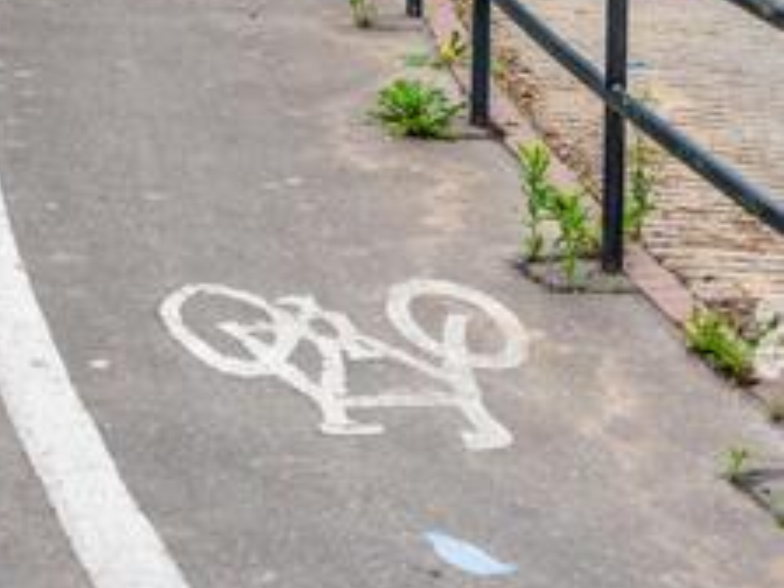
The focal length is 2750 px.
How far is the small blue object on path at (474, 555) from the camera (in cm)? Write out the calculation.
Endpoints: (425, 534), (510, 573)
Physical size ≈ 16.5 cm
Apparent size = √((510 − 425)² + (573 − 534)²) = 94 px
Depth = focal length × physical size ÷ apparent size = 2750 × 16.5 ÷ 94 = 482.7 cm
